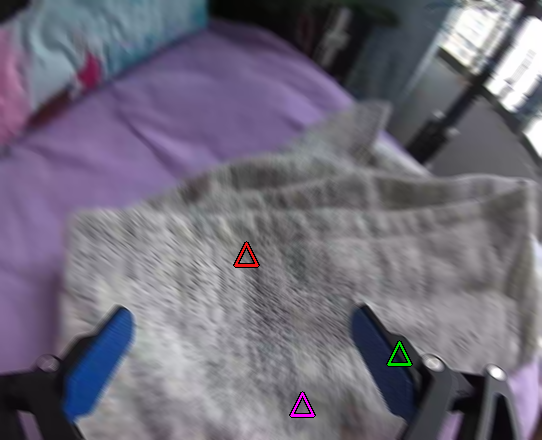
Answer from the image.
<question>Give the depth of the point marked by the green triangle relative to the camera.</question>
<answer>7.4 centimeters</answer>
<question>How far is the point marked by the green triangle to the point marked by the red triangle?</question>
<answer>14.9 centimeters</answer>
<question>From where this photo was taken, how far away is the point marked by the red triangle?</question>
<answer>20.8 centimeters</answer>
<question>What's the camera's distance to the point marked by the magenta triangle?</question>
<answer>17.1 centimeters</answer>
